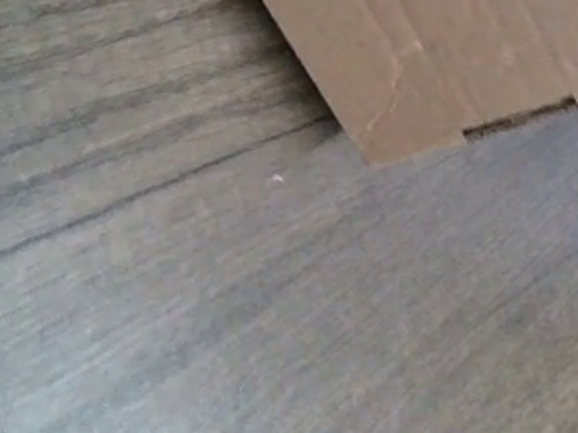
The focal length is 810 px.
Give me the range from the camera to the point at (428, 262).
269 millimeters
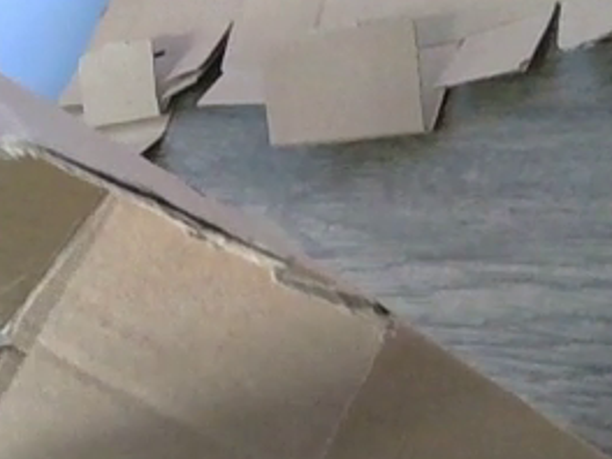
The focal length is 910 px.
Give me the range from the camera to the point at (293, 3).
507 millimeters
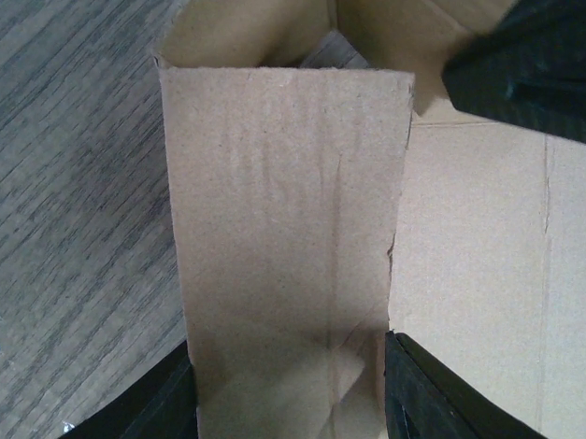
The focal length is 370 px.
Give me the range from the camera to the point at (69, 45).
145 millimeters
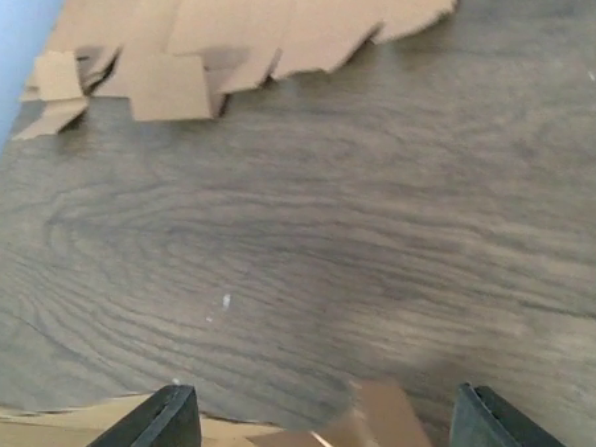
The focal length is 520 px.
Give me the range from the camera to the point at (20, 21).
755 millimeters
